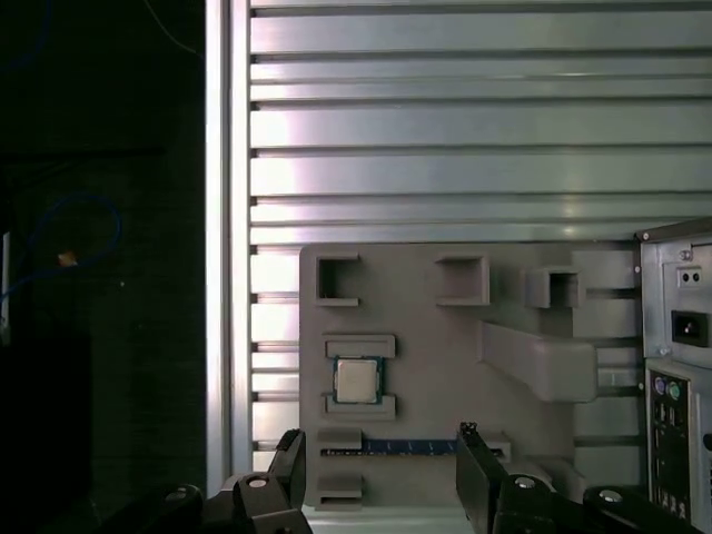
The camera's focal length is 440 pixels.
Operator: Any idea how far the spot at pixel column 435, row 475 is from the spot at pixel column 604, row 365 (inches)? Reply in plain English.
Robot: A straight line from the spot at pixel column 435, row 475 to the spot at pixel column 604, row 365 would be 6.4 in long.
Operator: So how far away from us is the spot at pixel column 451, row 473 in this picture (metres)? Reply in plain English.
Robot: In this image, the depth of the spot at pixel column 451, row 473 is roughly 0.347 m.
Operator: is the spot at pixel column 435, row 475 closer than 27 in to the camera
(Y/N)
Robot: Y
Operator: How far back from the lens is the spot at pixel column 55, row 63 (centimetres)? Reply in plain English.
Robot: The spot at pixel column 55, row 63 lies at roughly 122.9 cm from the camera.
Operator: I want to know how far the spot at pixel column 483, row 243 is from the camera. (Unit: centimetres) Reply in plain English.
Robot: Relative to the camera, the spot at pixel column 483, row 243 sits at a depth of 35.9 cm.
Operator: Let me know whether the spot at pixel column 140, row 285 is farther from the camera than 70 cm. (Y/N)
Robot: Y
